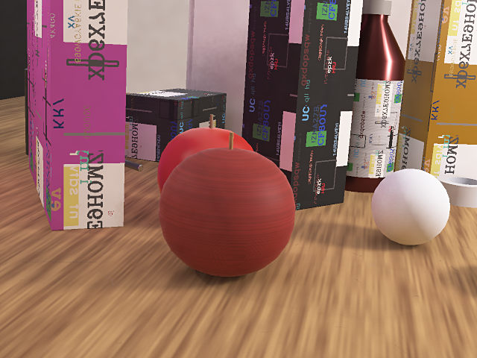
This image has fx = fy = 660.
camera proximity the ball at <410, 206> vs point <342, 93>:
ball at <410, 206>
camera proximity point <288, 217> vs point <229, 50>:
point <288, 217>
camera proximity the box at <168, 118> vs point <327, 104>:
point <327, 104>
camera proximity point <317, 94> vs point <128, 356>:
point <128, 356>
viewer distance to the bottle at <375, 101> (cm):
60.9
